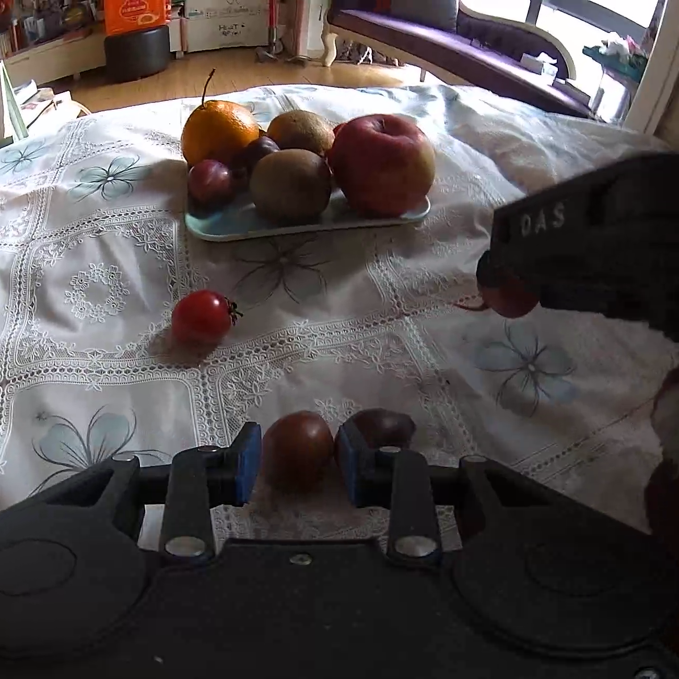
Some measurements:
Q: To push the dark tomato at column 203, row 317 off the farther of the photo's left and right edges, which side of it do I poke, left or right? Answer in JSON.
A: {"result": "left"}
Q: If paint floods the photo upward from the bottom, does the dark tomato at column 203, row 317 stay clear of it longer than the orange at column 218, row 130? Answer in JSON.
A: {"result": "no"}
